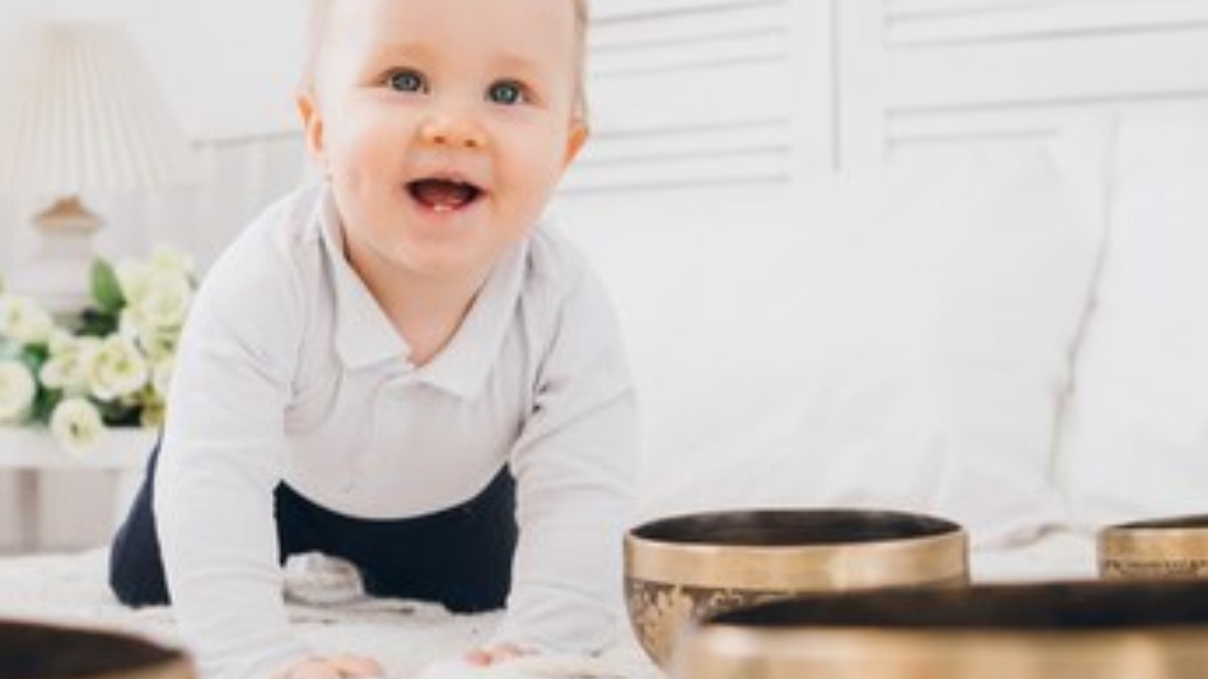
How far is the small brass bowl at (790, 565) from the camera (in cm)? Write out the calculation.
Opposite edges: (630, 627), (966, 531)
True size ≈ 16.9 cm
Apparent size = sqrt((966 - 630)^2 + (627 - 531)^2) = 349 px
Focal length ≈ 1910 px
Distance = focal length * true size / apparent size = 1910 * 16.9 / 349 = 92.5 cm
